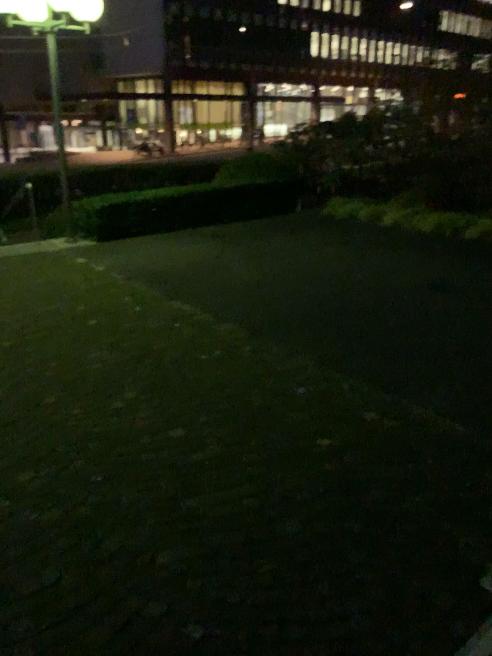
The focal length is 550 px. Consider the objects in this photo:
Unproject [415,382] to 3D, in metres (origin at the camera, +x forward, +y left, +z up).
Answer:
(4.26, -1.32, -0.47)

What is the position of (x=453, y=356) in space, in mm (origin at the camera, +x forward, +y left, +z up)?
(4676, -1774, -301)

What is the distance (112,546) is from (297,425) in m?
1.46

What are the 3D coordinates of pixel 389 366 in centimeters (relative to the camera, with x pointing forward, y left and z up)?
(453, -119, -38)

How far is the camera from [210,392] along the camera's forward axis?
4.09 m

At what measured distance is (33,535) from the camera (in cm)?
270

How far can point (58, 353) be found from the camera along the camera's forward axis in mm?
4750

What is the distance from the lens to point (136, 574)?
2.46 meters

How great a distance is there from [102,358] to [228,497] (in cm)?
210

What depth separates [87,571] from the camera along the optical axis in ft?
8.16

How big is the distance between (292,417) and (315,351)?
1.20 metres

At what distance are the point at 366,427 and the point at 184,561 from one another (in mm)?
1592

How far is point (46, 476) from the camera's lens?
3.12m

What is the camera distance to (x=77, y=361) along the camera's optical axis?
459cm

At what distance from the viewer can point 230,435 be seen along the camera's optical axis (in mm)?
3523

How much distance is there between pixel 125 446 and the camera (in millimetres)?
3408
